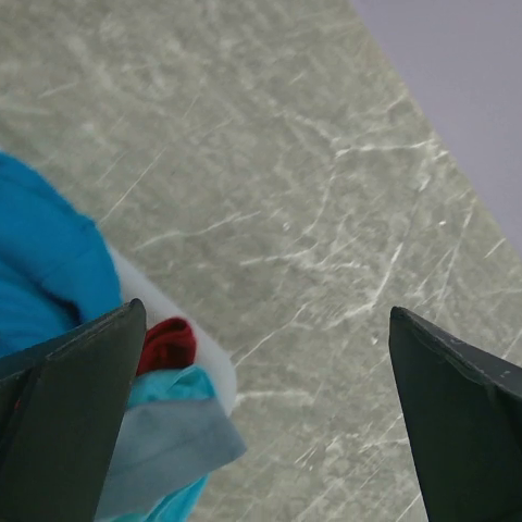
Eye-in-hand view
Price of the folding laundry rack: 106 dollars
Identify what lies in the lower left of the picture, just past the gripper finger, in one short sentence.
It is a pile of colourful fabric.
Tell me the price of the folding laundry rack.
106 dollars
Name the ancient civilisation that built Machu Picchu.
The Inca
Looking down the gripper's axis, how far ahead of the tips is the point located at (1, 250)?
3.5 cm.
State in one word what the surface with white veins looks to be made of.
Marble
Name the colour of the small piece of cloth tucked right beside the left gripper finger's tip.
Dark red
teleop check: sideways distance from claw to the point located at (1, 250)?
Left 11.4 cm.
